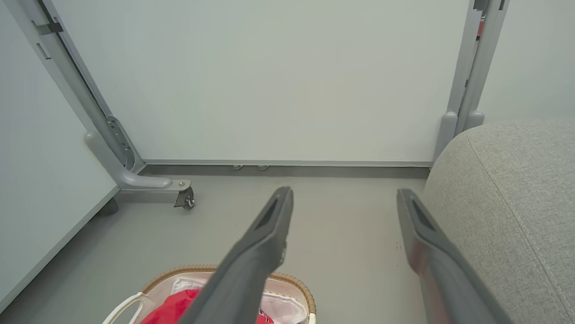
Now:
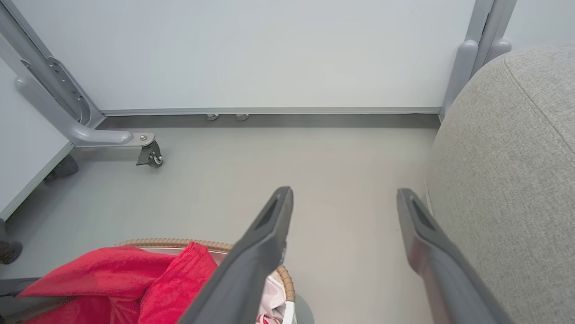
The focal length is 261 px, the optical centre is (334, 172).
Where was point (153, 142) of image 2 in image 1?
[189, 188]
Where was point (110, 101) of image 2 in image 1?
[152, 151]
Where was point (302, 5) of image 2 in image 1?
[319, 86]
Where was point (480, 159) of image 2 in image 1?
[451, 204]
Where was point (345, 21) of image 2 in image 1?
[352, 97]
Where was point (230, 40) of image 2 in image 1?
[261, 109]
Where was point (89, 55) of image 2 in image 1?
[144, 116]
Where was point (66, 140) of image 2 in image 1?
[115, 184]
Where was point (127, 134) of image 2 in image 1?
[168, 180]
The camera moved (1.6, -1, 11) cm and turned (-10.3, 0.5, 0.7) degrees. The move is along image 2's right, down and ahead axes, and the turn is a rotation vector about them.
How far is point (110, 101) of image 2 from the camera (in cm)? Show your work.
In image 1: (152, 151)
Lens distortion: too large to triangulate
Depth ~ 67.2 cm
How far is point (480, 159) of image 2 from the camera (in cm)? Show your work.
In image 1: (451, 204)
Lens distortion: small
With the camera's turn undone = (451, 204) rotated by (10.3, -0.5, -0.7) degrees = (448, 155)
Disparity in x = 448 - 480 = -32 px
Pixels from centre = 448 - 334 = 114 px
Depth = (focal length * move right - pixels from centre * move ahead) / disparity = (261 * 1.6 - 114 * 11) / (-32) = (417.6 - 1254) / (-32) = -836.4 / (-32) = 26.1 cm
